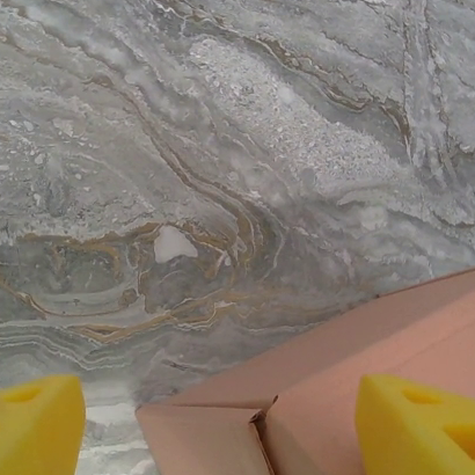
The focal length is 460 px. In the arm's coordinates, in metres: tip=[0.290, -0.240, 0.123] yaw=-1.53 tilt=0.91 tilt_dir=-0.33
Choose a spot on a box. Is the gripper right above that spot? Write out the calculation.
Box: at (260, 436)
Spot straight below the gripper: (107, 404)
Offset right in the image ~ 0.016 m
Offset up in the image ~ -0.007 m
Image right, in the arm's axes = (cos(yaw), sin(yaw)) = (cos(-1.53), sin(-1.53)) = (0.041, -0.999)
Image up, in the arm's axes = (-sin(yaw), cos(yaw)) = (0.999, 0.041)
Move = offset right * image right + offset up * image up = 0.016 * (0.041, -0.999) + (-0.007) * (0.999, 0.041) = (-0.006, -0.016) m
New position = tip + move = (0.290, -0.240) + (-0.006, -0.016) = (0.284, -0.256) m
Distance to move = sqrt((-0.006)**2 + (-0.016)**2) = 0.017 m
Lined up (within 0.02 m)? 0.017 < 0.02, so yes
